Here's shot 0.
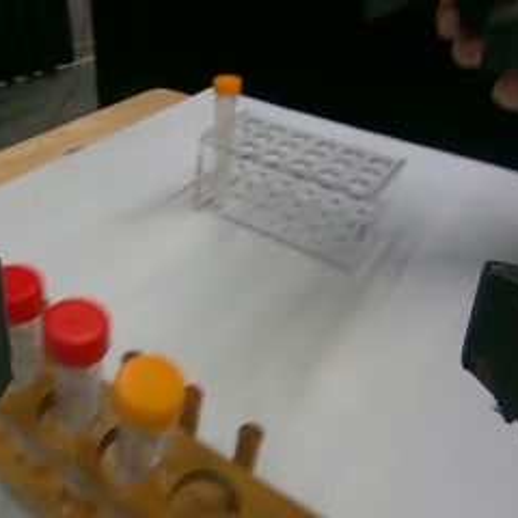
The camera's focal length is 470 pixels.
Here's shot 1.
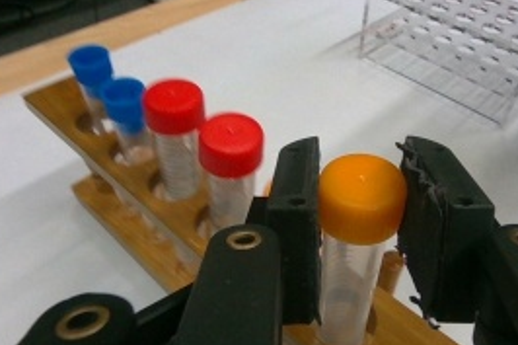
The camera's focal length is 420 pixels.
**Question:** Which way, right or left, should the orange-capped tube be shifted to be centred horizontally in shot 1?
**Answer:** left

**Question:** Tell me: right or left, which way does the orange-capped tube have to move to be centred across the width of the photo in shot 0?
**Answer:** right

